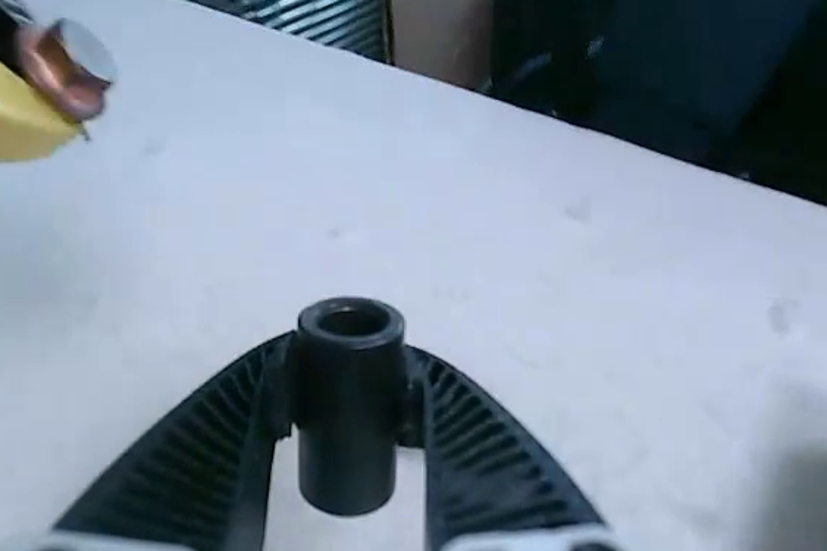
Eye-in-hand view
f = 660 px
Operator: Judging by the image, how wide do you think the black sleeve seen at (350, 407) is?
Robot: 0.021 m.
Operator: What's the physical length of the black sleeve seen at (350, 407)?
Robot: 0.042 m.
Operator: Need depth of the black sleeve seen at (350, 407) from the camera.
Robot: 0.116 m.
